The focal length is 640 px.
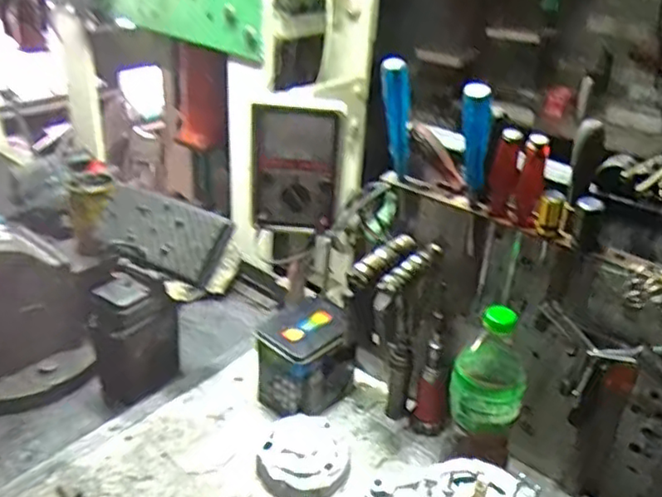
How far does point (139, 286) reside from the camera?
909mm

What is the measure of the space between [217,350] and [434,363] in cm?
40.3

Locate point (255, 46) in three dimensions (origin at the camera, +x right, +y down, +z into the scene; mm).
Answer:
(-138, -370, 1169)

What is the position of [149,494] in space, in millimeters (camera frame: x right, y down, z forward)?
(-218, 296, 767)

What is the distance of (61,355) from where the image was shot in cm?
93.7

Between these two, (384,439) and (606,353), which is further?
(384,439)

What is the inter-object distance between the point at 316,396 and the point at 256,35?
2.151 ft

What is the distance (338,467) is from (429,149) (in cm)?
40.3

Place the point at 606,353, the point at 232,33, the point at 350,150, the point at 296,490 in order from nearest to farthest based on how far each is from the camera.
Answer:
the point at 606,353
the point at 296,490
the point at 232,33
the point at 350,150

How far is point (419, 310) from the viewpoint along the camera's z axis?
32.44 inches

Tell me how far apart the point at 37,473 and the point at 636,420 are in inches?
27.94

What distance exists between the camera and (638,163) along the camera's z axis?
0.599m

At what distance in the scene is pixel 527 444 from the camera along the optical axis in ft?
2.725

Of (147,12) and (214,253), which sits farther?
(147,12)

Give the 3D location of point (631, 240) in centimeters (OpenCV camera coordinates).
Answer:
(29.5, -0.8, 62.7)

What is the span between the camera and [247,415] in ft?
2.935

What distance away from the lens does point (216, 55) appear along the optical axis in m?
1.404

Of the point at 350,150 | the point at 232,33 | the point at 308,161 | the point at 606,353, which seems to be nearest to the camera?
the point at 606,353

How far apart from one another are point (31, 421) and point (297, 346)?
0.390 meters

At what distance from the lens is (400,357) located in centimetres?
86.7

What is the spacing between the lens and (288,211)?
2.858ft

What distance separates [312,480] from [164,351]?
32.3 cm

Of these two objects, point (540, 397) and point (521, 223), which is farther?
point (540, 397)
